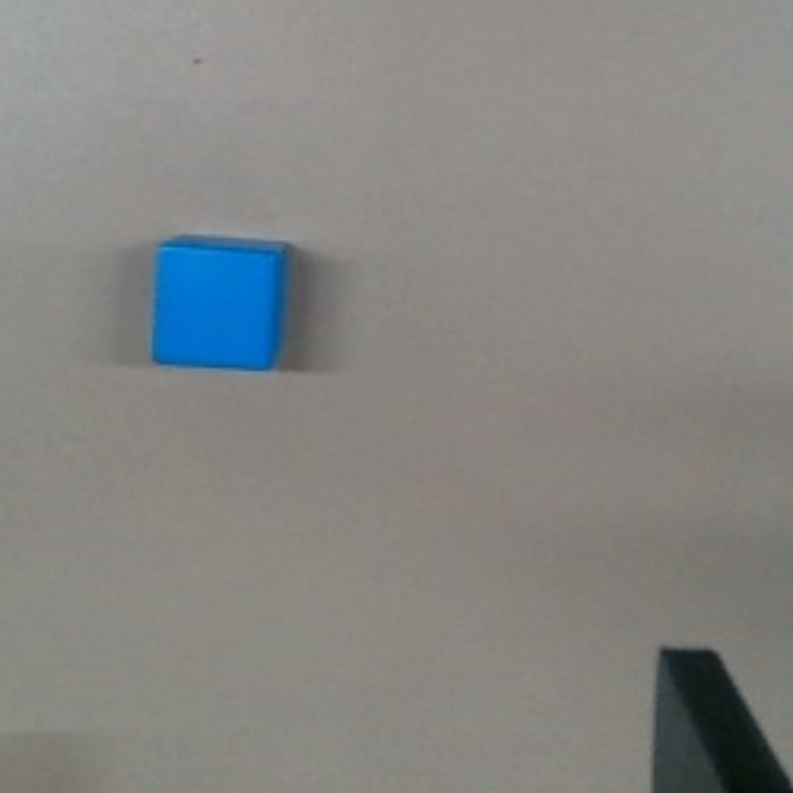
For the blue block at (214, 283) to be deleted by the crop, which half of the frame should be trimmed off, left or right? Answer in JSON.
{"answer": "left"}
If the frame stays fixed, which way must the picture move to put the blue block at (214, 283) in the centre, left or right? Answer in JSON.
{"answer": "right"}
